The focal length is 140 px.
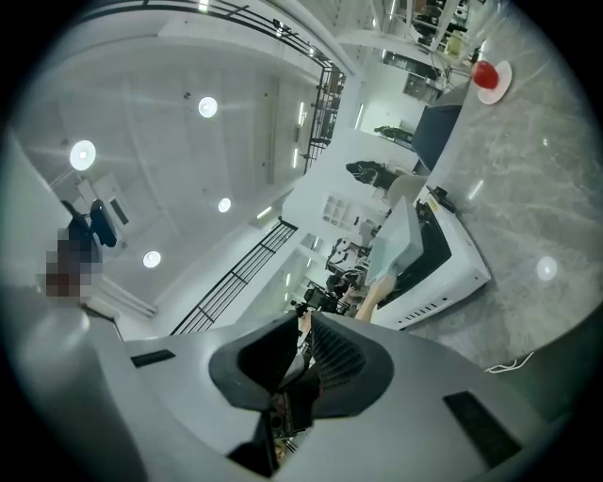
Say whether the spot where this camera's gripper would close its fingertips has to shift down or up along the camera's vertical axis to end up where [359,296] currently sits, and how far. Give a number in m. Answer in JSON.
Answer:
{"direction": "down", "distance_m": 0.866}

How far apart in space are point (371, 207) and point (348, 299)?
2.601 metres

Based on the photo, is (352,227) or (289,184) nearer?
(352,227)

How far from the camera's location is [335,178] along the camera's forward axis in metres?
3.707

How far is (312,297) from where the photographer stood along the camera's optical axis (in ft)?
11.374

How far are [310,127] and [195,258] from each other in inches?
321.52

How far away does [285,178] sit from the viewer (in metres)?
7.770

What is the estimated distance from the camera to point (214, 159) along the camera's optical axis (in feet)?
12.658

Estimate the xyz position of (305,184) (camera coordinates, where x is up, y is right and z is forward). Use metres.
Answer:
(1.834, 0.063, 4.294)

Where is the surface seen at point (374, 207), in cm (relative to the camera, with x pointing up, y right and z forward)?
(98.6, 195.2, 364.5)

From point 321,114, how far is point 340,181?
2.799 meters

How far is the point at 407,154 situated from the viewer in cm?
251.7

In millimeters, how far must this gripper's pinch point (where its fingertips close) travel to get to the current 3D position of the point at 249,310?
4472

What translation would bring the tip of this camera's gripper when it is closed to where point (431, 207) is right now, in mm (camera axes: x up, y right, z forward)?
(133, 293, 144)

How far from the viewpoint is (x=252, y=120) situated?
4.156 metres

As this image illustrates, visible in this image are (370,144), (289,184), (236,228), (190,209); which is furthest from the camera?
(289,184)

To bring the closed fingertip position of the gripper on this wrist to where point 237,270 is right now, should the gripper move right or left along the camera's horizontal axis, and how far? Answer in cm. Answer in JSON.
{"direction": "left", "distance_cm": 211.2}

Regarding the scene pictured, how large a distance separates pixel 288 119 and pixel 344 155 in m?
4.553

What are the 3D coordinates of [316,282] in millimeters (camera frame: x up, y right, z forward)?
(-2432, 756, 8535)

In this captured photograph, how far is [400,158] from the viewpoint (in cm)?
264.7

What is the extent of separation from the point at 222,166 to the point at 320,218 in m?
3.932

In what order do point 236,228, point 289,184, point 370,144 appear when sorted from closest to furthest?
point 370,144 → point 236,228 → point 289,184

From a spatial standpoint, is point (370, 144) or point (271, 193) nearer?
point (370, 144)

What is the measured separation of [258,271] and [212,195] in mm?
3162

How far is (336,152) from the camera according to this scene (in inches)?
130.80

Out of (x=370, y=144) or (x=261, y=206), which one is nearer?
(x=370, y=144)

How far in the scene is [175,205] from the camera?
3.367m
